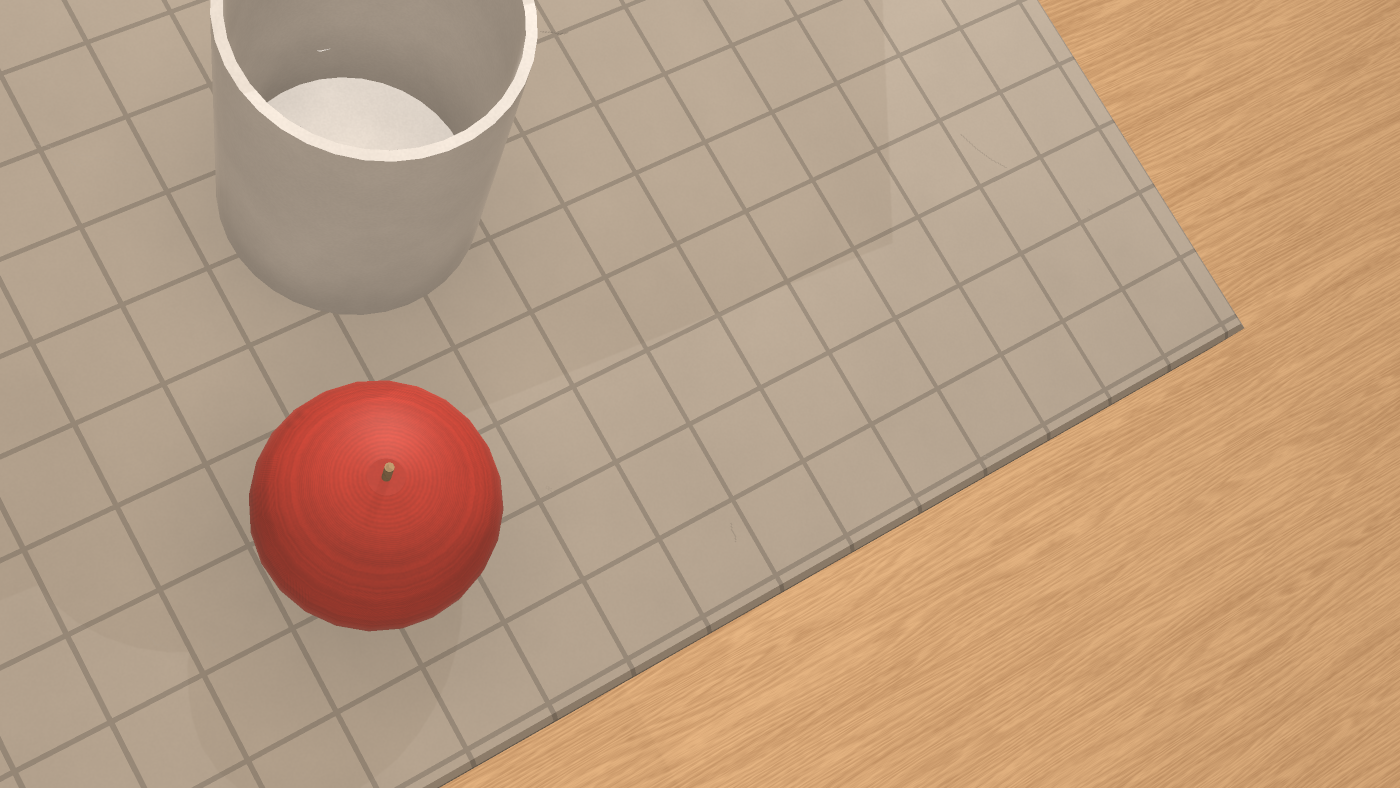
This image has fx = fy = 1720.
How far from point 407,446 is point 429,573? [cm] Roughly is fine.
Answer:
3 cm
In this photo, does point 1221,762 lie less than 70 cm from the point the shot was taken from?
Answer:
no
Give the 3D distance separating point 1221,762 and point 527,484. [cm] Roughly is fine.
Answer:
88 cm
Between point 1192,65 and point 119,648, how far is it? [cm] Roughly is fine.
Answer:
115 cm
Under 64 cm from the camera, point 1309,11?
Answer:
no
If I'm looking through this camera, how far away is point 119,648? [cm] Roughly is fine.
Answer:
48 cm
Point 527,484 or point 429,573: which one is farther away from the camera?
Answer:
point 527,484
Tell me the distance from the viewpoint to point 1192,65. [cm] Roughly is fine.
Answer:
142 cm
